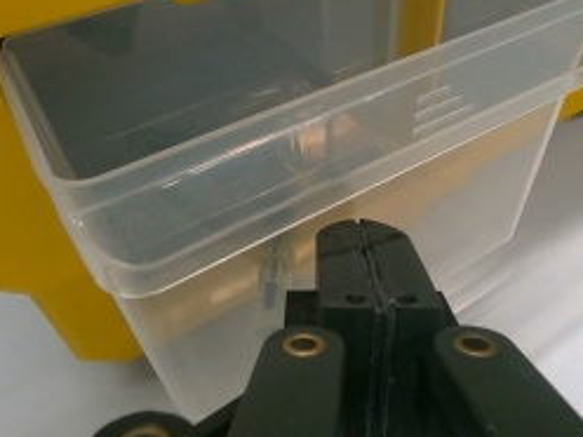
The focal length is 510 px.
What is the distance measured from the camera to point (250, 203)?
76 millimetres

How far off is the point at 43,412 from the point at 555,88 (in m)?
0.165

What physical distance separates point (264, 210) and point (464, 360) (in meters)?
0.036

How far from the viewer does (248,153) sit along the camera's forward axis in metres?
0.072

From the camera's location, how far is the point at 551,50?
92 millimetres

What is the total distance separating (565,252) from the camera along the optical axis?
0.188m

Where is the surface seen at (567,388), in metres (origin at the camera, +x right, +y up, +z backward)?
(0.084, -0.052, -0.151)

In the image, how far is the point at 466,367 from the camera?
6.3cm

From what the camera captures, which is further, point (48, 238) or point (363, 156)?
point (48, 238)

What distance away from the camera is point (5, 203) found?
107 mm

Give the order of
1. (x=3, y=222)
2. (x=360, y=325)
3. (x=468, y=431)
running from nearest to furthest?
1. (x=468, y=431)
2. (x=360, y=325)
3. (x=3, y=222)

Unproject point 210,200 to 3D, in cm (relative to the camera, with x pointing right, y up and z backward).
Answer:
(-1.1, 0.2, -7.2)

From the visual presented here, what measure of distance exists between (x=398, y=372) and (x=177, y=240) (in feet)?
0.124

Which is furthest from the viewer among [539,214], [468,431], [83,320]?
[539,214]

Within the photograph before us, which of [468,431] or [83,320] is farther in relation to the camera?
[83,320]

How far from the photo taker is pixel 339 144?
80 mm

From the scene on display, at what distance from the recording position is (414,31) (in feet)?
0.547

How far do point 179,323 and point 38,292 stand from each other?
4.8 cm

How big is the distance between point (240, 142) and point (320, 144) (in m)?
0.013

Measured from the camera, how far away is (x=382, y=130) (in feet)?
0.273

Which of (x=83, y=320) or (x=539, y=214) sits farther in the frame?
(x=539, y=214)

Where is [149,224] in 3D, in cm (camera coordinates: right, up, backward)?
(-1.9, -0.1, -6.9)

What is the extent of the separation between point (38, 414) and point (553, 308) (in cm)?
17.1
